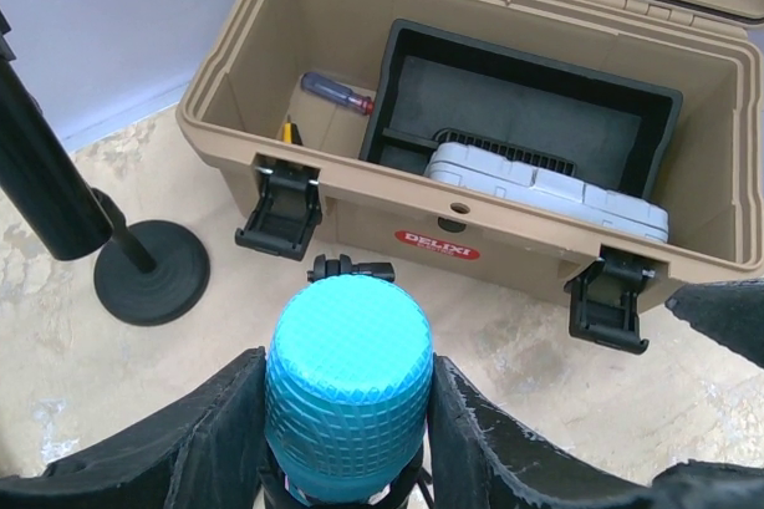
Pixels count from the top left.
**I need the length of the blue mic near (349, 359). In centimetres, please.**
It measures roughly 5.8 cm.

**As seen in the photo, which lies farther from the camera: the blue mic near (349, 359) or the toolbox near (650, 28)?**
That's the toolbox.

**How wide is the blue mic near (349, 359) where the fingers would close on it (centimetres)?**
Approximately 3.8 cm.

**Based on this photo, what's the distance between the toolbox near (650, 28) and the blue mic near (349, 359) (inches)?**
Just about 18.8 in.

